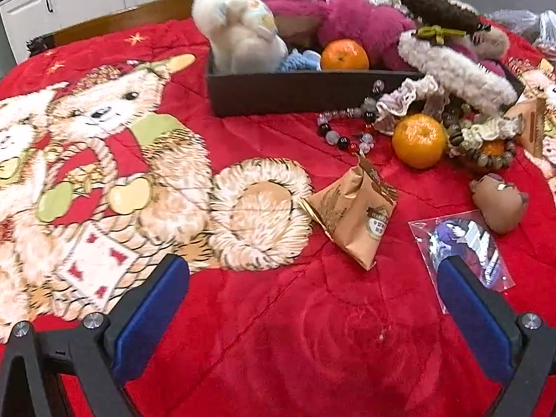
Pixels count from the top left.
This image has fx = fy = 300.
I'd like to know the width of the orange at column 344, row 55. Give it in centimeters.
about 3.7 cm
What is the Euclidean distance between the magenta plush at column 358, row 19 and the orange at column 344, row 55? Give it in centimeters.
about 6.3 cm
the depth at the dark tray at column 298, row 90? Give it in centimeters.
about 22.5 cm
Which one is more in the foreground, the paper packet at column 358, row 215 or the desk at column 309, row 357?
the desk
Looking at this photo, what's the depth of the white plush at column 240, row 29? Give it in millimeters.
about 200 mm
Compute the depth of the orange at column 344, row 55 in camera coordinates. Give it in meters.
about 0.221 m
